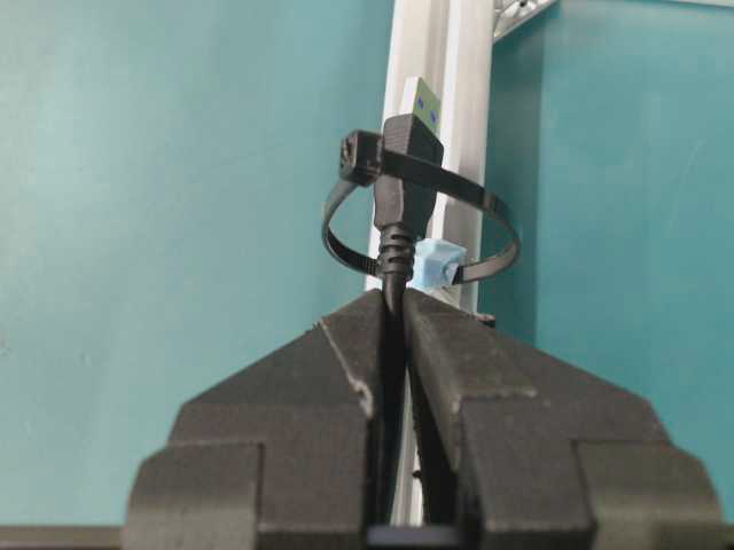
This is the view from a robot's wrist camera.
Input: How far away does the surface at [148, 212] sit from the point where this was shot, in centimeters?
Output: 22.3 cm
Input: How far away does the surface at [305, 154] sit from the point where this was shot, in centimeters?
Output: 22.9 cm
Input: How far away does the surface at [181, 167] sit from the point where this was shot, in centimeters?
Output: 22.8 cm
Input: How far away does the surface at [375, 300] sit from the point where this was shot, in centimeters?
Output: 14.1 cm
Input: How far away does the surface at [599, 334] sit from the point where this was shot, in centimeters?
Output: 21.4 cm
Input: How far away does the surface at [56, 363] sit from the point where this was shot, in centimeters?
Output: 20.9 cm
